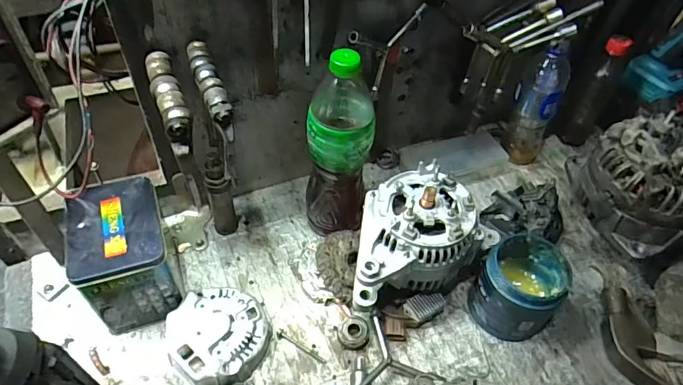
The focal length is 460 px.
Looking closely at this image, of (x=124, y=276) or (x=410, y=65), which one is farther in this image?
(x=410, y=65)

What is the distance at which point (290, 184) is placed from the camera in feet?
2.337

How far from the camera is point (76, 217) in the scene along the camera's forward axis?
48.7 cm

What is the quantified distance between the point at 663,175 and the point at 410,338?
355 mm

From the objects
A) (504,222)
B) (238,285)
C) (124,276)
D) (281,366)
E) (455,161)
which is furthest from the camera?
(455,161)

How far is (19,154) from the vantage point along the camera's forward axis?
871 millimetres

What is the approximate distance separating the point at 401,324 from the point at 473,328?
94 millimetres

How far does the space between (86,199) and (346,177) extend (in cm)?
29.6

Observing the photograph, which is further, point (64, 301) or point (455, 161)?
point (455, 161)

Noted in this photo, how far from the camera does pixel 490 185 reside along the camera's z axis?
0.733 metres

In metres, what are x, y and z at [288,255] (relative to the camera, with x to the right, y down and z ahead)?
(-0.072, 0.086, 0.624)

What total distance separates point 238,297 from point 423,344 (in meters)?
0.231

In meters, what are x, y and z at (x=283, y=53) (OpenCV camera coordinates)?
(-0.069, -0.164, 0.537)

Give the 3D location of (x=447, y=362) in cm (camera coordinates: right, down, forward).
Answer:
(12.5, 20.1, 53.9)

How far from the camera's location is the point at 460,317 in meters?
0.578

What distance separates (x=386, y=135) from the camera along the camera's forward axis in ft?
2.424

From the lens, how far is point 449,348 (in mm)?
552

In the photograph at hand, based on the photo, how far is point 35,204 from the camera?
531 mm

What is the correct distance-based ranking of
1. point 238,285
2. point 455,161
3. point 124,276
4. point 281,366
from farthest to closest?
1. point 455,161
2. point 238,285
3. point 281,366
4. point 124,276

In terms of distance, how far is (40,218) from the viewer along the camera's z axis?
537 mm

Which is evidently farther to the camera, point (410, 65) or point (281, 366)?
point (410, 65)

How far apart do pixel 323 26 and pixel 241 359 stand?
1.270ft

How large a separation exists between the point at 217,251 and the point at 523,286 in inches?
15.84
